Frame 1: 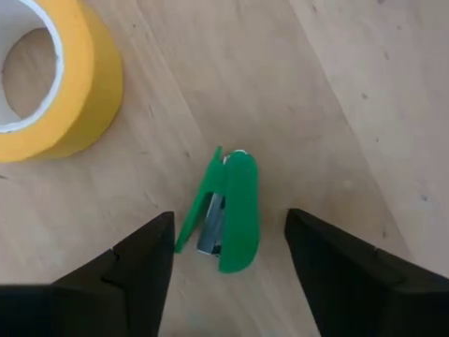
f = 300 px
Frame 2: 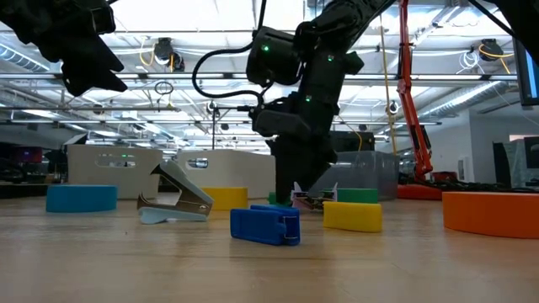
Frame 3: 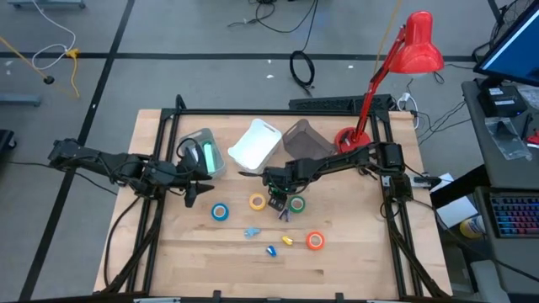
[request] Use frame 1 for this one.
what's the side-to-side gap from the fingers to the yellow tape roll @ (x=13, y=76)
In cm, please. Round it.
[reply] left 8 cm
